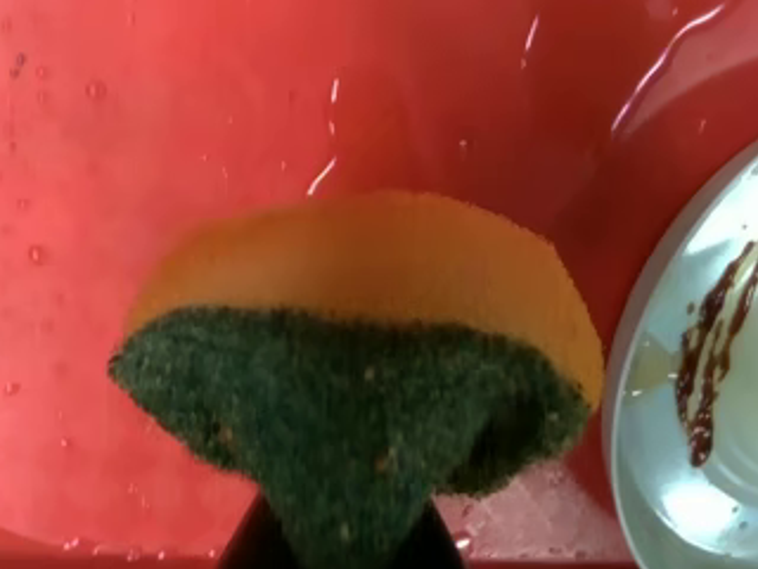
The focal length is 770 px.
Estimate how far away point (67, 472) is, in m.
0.202
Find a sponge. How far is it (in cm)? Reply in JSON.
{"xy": [363, 354], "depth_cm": 7.1}
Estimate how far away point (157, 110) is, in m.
0.182
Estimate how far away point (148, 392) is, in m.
0.086
